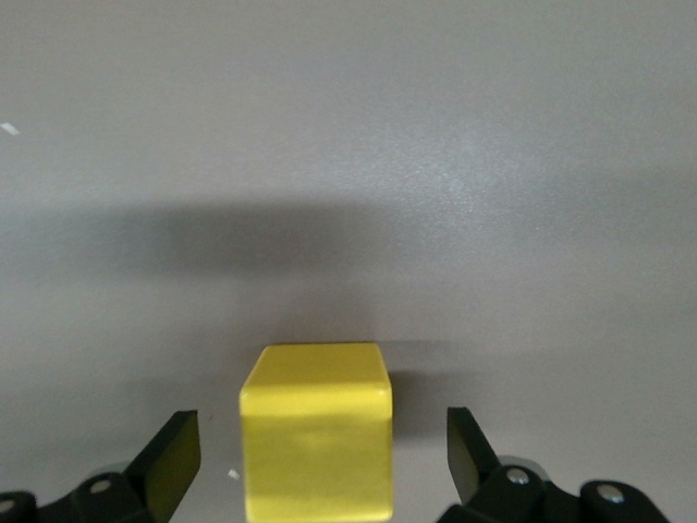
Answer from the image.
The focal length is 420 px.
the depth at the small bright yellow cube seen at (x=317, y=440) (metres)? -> around 0.138 m
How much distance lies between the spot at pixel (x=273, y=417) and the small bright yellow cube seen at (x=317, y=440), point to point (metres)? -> around 0.016 m
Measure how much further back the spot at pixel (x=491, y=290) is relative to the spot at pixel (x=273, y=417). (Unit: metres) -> around 0.043 m
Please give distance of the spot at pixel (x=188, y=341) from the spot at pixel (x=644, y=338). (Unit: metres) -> around 0.198 m
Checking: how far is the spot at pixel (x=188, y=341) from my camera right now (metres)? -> around 0.178 m
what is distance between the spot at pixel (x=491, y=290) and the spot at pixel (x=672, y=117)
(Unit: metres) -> around 0.104 m
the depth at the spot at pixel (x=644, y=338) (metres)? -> around 0.184 m
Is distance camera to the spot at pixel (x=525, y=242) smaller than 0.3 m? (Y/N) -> Y
